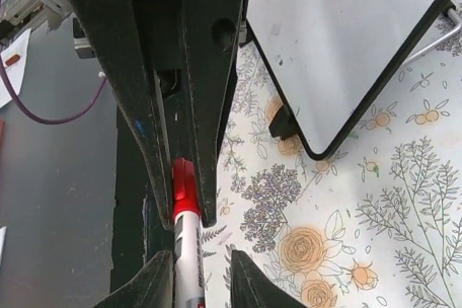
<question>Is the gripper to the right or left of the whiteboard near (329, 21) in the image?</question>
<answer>left</answer>
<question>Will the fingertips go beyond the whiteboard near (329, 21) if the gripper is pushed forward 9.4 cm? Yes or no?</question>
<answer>no</answer>
